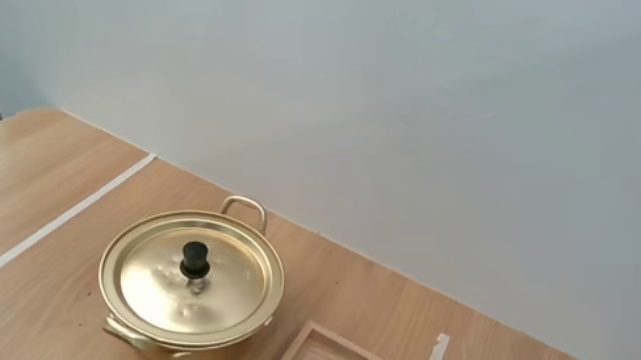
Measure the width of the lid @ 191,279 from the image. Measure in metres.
0.164 m.

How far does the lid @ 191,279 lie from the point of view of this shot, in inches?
18.3 in.

